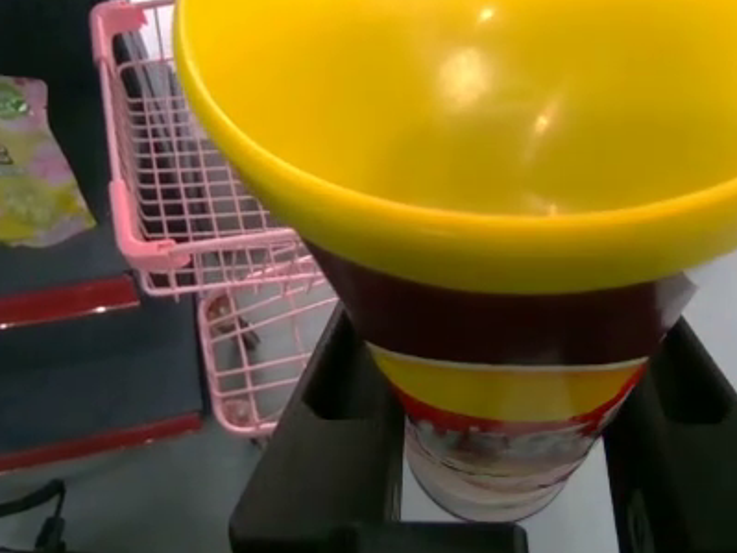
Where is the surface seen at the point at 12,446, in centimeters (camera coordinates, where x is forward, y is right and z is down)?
(103.3, -55.3, 26.5)

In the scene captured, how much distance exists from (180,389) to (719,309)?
1.163 meters

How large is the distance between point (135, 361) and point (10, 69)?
0.498 m

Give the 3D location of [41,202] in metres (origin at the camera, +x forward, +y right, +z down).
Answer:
(0.694, -0.346, -0.079)

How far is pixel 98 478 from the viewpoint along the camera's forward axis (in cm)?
110.0

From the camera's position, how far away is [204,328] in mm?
1125

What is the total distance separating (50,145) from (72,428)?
57.6cm

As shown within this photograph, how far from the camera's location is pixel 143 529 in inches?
42.25

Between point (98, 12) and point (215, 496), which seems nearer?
point (98, 12)

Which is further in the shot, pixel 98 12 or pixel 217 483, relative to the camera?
pixel 217 483

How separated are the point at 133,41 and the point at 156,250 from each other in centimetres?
32.0

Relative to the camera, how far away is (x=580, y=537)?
3.415ft

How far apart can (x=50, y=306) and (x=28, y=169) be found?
0.551 feet

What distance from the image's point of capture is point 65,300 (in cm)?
74.2

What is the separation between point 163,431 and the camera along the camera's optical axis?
3.510 feet

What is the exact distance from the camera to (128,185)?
561 mm

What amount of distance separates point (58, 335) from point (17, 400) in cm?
11.5

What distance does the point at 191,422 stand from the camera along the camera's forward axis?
106.9cm

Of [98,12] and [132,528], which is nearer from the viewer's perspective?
[98,12]

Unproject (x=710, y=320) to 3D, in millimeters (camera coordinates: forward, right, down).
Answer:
(1323, 781, 104)

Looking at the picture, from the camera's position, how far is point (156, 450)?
1.128 m
